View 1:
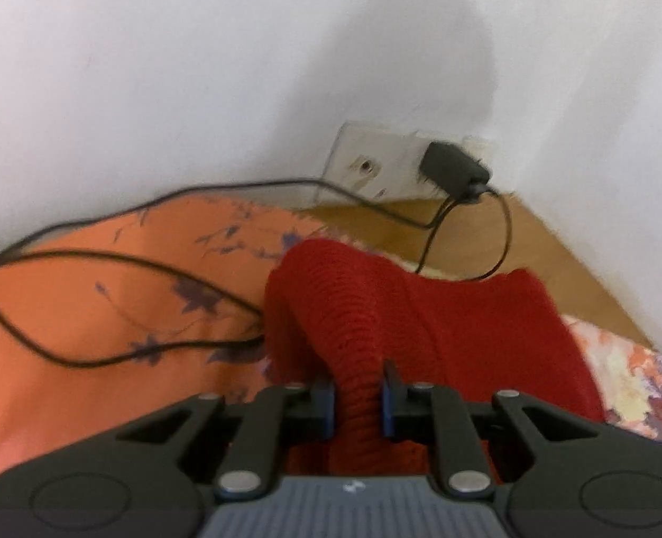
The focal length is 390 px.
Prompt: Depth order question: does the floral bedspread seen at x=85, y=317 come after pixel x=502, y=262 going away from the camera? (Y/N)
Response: N

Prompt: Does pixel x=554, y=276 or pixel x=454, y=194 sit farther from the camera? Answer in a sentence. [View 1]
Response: The more distant is pixel x=554, y=276.

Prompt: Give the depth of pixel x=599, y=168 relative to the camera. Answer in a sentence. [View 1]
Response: Its depth is about 494 millimetres.

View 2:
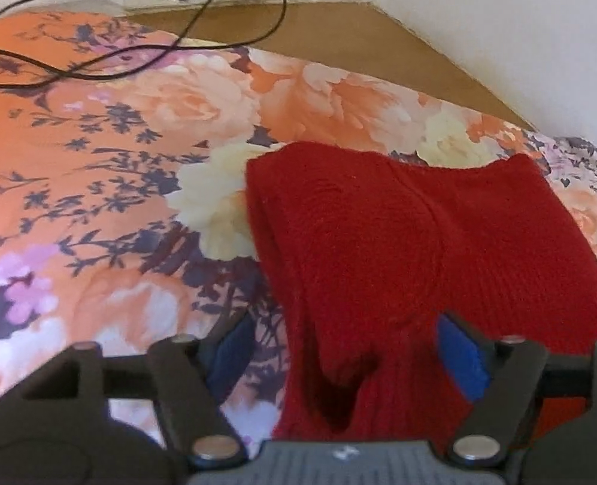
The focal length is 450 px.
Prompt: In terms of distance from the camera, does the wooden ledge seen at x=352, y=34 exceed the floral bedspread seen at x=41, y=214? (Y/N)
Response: Y

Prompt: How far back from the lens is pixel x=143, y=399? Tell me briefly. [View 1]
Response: Looks like 186 millimetres.

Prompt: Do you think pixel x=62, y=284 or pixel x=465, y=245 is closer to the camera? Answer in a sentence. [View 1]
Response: Pixel x=62, y=284 is nearer the lens.

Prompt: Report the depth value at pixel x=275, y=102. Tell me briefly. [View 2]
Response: Around 394 millimetres.

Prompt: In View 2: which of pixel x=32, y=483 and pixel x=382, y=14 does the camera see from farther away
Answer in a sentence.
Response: The more distant is pixel x=382, y=14.

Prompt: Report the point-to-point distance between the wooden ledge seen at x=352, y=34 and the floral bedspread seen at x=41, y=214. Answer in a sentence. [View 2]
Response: It's about 474 millimetres.

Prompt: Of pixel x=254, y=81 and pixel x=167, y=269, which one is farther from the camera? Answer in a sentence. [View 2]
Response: The more distant is pixel x=254, y=81.

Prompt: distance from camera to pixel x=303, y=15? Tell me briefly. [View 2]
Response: Depth: 565 millimetres.

